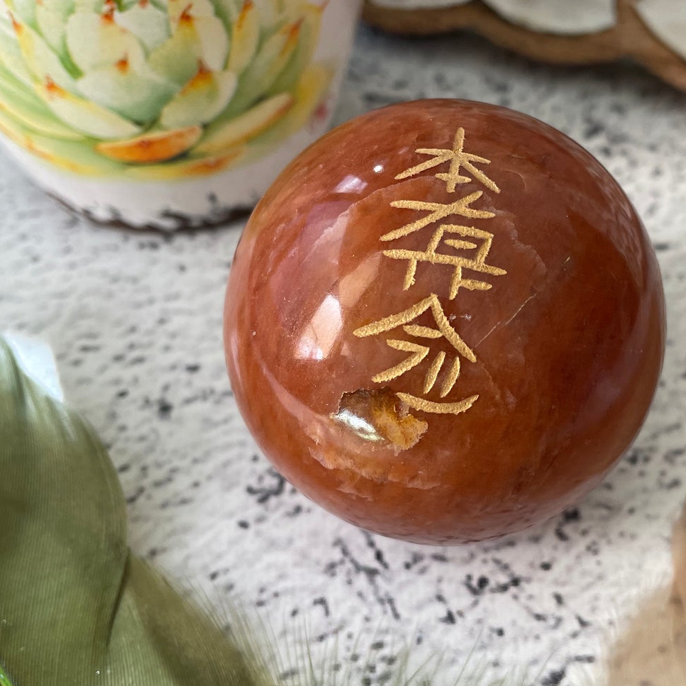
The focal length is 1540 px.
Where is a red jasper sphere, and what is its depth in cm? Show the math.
Location: (442, 321)
Opposite edges: (377, 530), (512, 112)
Apparent span = sqrt((512 - 377)^2 + (530 - 112)^2) = 439 px
Physical span ≈ 5.5 cm
Distance = focal length * physical span / apparent span = 1540 * 5.5 / 439 = 19.3 cm
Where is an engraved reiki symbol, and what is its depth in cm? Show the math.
Location: (438, 251)
Opposite edges: (419, 410), (460, 128)
Apparent span = sqrt((460 - 419)^2 + (410 - 128)^2) = 285 px
Physical span ≈ 3.5 cm
Distance = focal length * physical span / apparent span = 1540 * 3.5 / 285 = 18.9 cm
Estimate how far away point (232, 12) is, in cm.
22.7
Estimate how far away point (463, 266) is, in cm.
18.9
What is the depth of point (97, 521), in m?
0.220
